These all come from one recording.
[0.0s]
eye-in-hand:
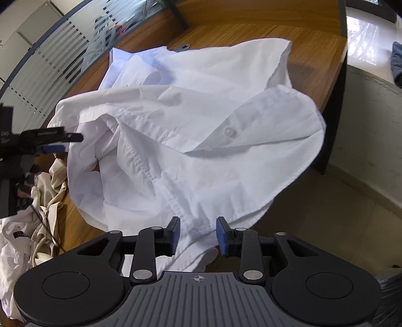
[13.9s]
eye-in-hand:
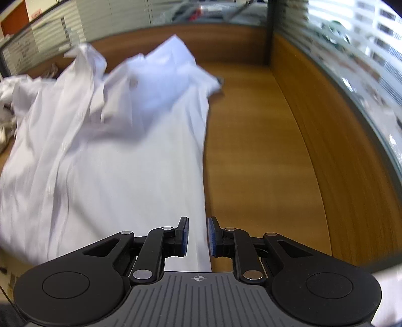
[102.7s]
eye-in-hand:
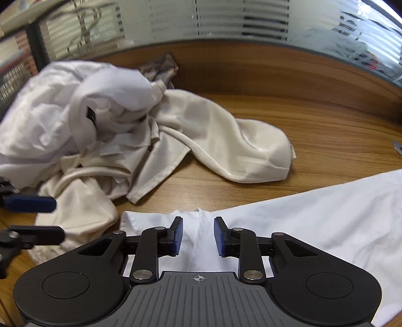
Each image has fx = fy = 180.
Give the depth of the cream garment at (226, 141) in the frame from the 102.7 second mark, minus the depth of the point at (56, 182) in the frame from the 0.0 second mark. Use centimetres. -12.5 cm
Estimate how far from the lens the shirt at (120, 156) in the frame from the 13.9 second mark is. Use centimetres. 27.5 cm
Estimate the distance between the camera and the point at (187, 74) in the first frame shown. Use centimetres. 35.8 cm
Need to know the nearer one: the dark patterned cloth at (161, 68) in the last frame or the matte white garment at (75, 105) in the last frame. the matte white garment
